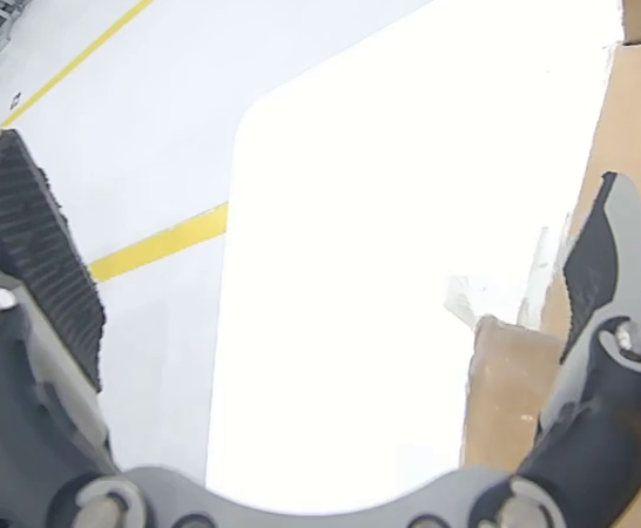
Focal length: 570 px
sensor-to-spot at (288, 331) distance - 0.557m
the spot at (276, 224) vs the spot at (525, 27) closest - the spot at (525, 27)
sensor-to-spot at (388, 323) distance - 0.485m
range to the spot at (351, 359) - 0.501m
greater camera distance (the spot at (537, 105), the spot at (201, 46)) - the spot at (201, 46)
